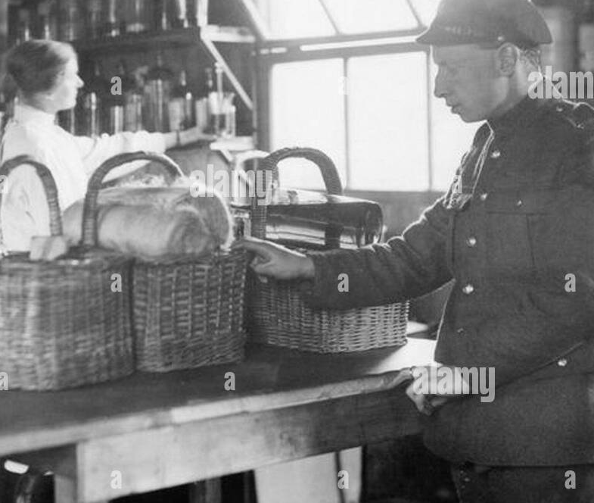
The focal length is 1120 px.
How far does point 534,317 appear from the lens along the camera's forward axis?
1917 mm

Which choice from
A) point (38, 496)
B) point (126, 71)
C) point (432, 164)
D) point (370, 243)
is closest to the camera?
point (370, 243)

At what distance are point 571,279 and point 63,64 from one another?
7.46ft

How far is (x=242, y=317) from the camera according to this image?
2209 millimetres

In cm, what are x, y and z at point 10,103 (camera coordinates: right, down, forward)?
(-152, -79, 586)

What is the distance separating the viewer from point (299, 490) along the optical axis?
11.0 ft

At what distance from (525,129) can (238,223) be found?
0.73 m

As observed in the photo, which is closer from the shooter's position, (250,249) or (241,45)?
(250,249)

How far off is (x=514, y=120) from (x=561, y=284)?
328 mm

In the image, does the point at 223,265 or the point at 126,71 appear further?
the point at 126,71

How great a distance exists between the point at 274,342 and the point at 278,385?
0.40 meters

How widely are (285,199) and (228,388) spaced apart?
0.66 metres

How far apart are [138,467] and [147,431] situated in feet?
0.19

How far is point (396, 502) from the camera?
12.5 ft

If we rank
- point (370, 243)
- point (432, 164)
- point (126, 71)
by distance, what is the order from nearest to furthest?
point (370, 243) < point (432, 164) < point (126, 71)

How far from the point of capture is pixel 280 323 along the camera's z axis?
238 centimetres

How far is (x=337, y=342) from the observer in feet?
7.69

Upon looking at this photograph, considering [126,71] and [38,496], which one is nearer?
[38,496]

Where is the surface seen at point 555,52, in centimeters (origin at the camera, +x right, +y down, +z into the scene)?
(86, -66, 376)

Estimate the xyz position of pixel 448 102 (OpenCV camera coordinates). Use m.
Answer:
(0.28, -0.27, 2.07)

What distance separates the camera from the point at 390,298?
91.1 inches

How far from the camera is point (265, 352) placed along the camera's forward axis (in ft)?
7.65

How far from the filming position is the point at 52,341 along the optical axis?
1.87m
